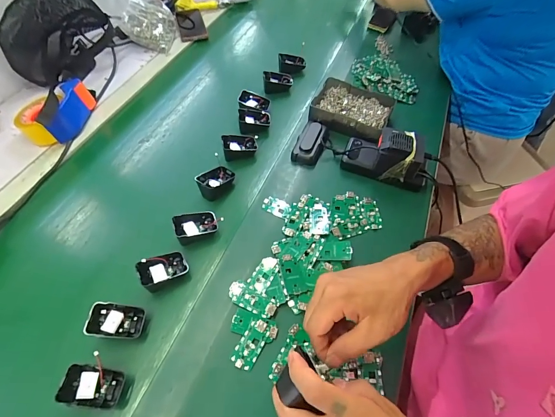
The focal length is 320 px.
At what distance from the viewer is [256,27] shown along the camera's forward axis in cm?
100.8

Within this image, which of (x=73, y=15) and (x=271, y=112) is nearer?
(x=271, y=112)

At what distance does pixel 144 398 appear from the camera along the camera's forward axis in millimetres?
398

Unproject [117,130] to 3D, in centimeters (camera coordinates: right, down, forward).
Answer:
(-38.8, -19.0, 76.9)

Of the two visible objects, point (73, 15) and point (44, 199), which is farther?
point (73, 15)

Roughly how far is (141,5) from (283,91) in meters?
0.484

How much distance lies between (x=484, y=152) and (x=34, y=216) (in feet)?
3.347

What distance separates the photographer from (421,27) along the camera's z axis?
932 millimetres

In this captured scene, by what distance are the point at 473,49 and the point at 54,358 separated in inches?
41.33

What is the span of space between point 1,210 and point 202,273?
15.67 inches

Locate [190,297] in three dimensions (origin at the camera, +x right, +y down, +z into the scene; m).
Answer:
(-0.132, 0.134, 0.477)

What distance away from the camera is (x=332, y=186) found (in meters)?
0.594

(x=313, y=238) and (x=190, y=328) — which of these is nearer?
(x=190, y=328)

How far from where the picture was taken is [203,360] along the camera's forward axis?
1.369 feet

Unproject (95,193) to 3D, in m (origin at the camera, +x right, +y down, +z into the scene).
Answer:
(-0.397, -0.033, 0.693)

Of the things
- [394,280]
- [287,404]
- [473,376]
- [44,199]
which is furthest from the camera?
[44,199]

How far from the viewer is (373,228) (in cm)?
54.4

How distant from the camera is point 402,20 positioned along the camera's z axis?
91.0cm

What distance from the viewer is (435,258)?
1.080ft

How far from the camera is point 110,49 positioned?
85.4 cm

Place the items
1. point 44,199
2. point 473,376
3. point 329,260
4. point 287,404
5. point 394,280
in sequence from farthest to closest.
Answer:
point 44,199 > point 329,260 > point 473,376 > point 394,280 > point 287,404

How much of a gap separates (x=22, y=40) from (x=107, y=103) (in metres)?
0.219

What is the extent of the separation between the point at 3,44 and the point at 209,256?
0.686 metres
